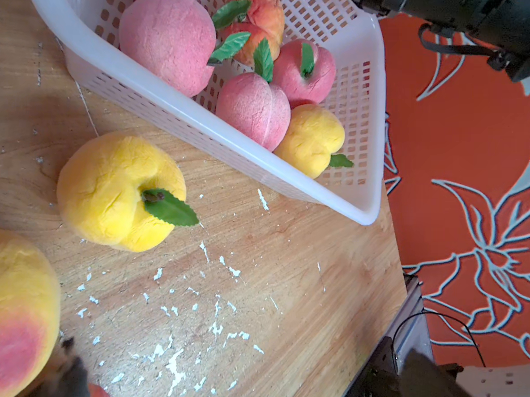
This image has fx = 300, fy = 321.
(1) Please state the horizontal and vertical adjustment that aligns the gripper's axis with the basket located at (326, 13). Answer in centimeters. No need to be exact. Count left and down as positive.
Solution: [-11, -11]
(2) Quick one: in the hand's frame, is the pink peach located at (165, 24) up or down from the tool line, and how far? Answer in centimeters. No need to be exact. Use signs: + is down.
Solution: -10
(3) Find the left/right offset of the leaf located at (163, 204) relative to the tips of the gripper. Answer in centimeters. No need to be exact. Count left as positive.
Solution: +4
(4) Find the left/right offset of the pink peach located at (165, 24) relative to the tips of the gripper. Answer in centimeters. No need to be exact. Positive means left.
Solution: +5
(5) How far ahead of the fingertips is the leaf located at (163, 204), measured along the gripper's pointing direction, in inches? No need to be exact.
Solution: 4
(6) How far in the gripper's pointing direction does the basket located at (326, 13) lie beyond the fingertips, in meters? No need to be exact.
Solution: 0.34
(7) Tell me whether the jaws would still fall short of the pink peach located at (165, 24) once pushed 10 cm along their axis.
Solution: yep
